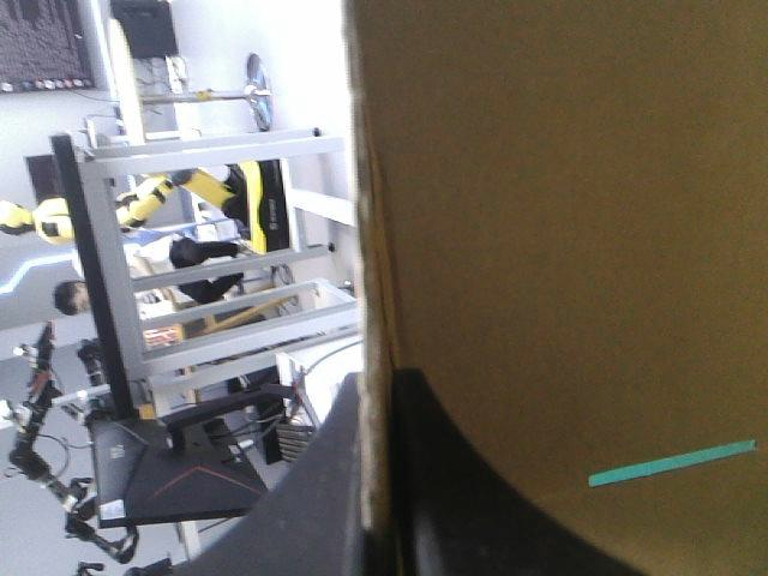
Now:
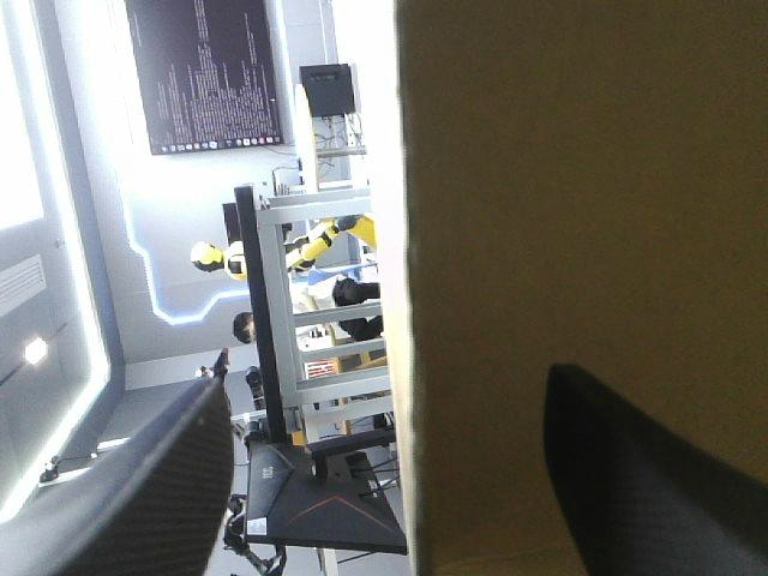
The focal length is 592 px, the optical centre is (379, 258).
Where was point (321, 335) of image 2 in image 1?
[159, 300]
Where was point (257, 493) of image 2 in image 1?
[108, 475]
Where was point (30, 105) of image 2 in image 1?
out of view
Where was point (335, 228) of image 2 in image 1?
[168, 183]
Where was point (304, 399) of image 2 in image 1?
[151, 369]
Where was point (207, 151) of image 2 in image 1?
[1, 94]
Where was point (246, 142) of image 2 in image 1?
[49, 84]
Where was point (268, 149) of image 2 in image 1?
[77, 94]
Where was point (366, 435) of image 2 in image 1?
[223, 400]
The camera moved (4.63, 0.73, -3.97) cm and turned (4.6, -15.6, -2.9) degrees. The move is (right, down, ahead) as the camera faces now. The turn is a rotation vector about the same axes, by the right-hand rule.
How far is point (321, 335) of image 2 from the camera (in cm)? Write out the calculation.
Match in image 1: (159, 300)
Lens distortion: small
Corrected for the turn = (159, 300) rotated by (-4.6, 15.6, 2.9) degrees = (326, 338)
Parallax in x = 326 - 321 = 5 px, too small to triangulate
Depth ≈ 456.9 cm
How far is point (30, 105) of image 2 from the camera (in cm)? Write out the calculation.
Match in image 1: out of view, so can't triangulate
Depth ≈ 454.4 cm
